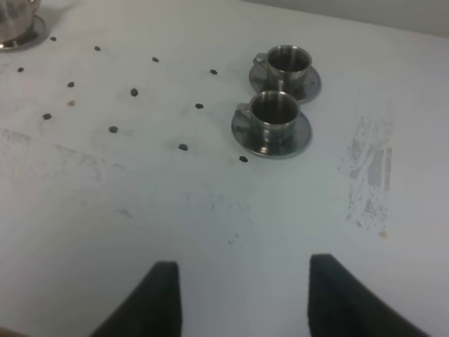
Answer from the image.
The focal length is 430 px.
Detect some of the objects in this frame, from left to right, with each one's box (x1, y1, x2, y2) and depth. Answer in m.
- metal saucer: [0, 15, 46, 51], 0.632 m
- metal cup: [0, 0, 41, 44], 0.597 m
- metal saucer: [232, 113, 312, 159], 0.507 m
- metal cup: [236, 91, 301, 143], 0.510 m
- metal saucer: [249, 60, 322, 105], 0.576 m
- metal cup: [253, 45, 312, 93], 0.577 m

